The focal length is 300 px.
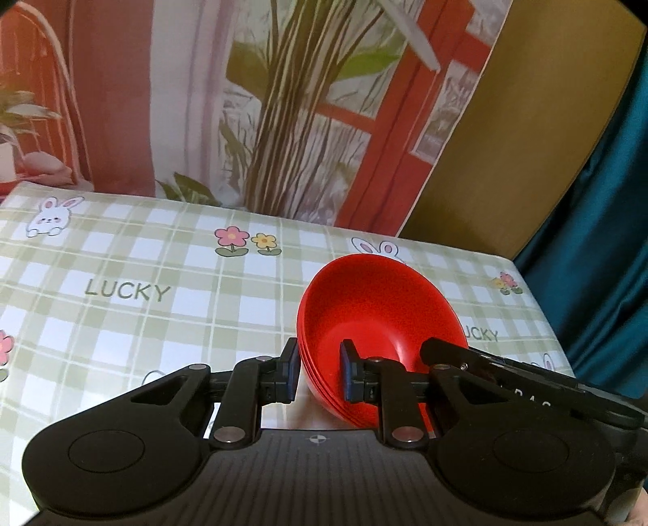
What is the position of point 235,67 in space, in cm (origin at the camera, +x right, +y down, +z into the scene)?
(-9.0, -21.6, 25.9)

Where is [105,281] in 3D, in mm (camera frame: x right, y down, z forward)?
(-208, 8, 242)

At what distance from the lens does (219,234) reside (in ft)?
1.096

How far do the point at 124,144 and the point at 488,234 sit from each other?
591 mm

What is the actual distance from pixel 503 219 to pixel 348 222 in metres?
0.284

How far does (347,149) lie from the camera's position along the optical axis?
0.355m

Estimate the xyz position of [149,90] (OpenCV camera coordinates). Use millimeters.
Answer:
(-192, -205, 256)

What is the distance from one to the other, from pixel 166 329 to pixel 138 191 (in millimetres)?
251

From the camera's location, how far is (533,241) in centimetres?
51.2

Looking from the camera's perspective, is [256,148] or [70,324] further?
[256,148]

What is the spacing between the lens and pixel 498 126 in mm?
334

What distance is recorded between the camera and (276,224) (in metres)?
0.379

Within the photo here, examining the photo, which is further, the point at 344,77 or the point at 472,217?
the point at 472,217

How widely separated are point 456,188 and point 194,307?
0.389 metres

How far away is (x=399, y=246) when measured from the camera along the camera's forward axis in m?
0.425

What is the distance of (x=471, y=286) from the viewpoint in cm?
40.8

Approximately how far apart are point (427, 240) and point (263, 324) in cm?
33.7

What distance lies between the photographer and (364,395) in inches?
3.93

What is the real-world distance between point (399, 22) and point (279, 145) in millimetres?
206

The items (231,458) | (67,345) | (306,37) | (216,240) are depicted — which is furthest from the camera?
(216,240)

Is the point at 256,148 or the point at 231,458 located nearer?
the point at 231,458

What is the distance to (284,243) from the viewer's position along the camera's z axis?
13.98 inches

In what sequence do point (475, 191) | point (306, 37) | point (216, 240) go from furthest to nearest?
point (475, 191) > point (216, 240) > point (306, 37)
